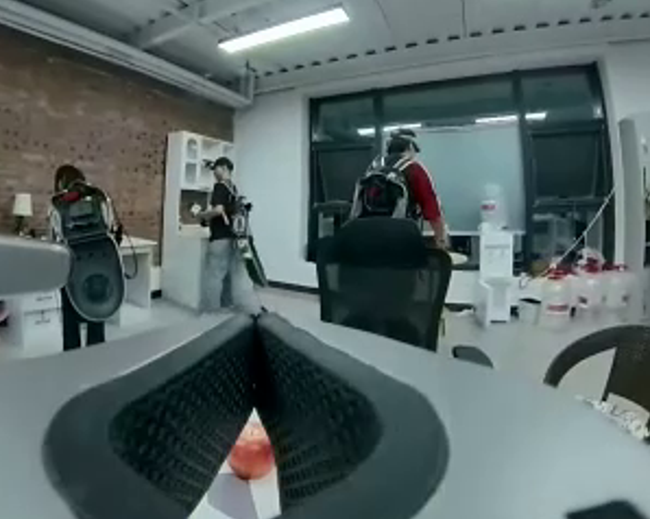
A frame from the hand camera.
Measured from the camera, the closer of point column 347, row 158 and point column 14, row 73 is point column 14, row 73.
The distance of point column 265, row 29 from point column 14, row 73 is about two hundred twenty-three centimetres.
A straight line from point column 271, row 38 to point column 247, row 103 would be one hundred ninety-five centimetres long.
From where the picture was taken, point column 247, row 103 is about four hundred seven centimetres away.
Looking through the camera, point column 271, row 38 is about two hundred twenty-six centimetres away.
From where the picture was taken, point column 265, row 29 is about two hundred fifteen centimetres away.
Point column 347, row 158 lies at a distance from point column 182, row 249 of about two hundred thirty-two centimetres.
